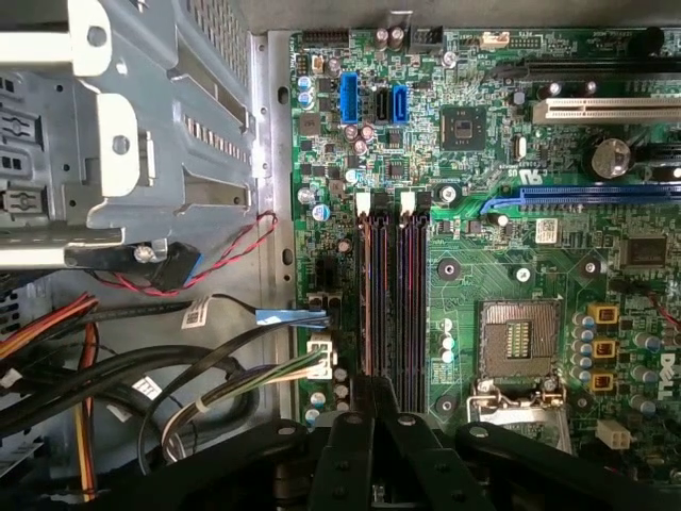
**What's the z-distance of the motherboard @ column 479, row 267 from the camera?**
The camera sees the motherboard @ column 479, row 267 at a depth of 8.7 inches.

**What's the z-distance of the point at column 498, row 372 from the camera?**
The camera sees the point at column 498, row 372 at a depth of 8.9 inches.

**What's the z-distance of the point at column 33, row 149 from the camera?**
The camera sees the point at column 33, row 149 at a depth of 8.4 inches.

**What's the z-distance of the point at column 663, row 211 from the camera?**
The camera sees the point at column 663, row 211 at a depth of 8.7 inches.

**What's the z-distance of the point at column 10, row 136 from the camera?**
The camera sees the point at column 10, row 136 at a depth of 7.8 inches.

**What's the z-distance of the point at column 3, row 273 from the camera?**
The camera sees the point at column 3, row 273 at a depth of 5.0 inches.

